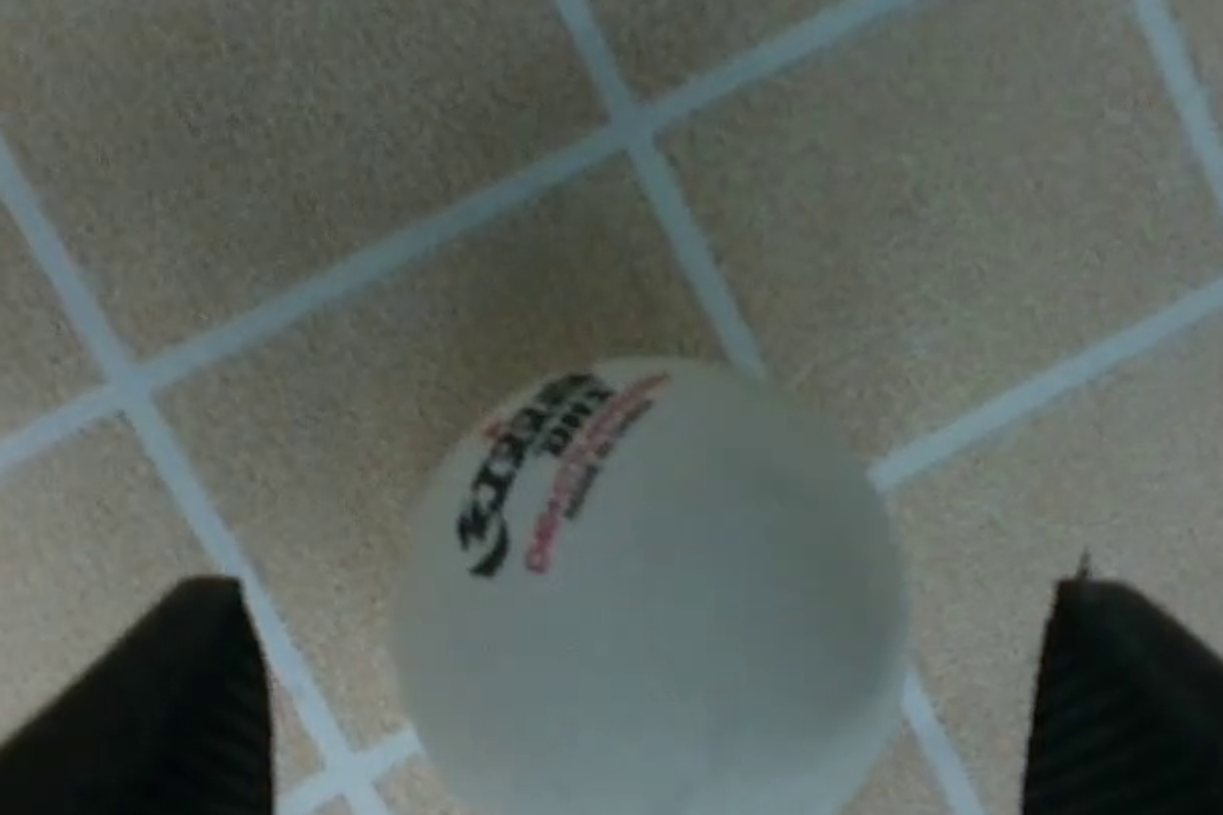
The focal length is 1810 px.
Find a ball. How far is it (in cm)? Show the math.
Location: (651, 597)
Opposite edges: (395, 614), (907, 635)
Span in the image = sqrt((907 - 395)**2 + (635 - 614)**2) = 512 px
Physical span ~ 3.9 cm
Distance from the camera = focal length * physical span / span in the image = 1810 * 3.9 / 512 = 13.8 cm
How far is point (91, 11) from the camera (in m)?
0.147
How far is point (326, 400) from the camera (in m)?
0.155
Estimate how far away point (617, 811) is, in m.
0.128
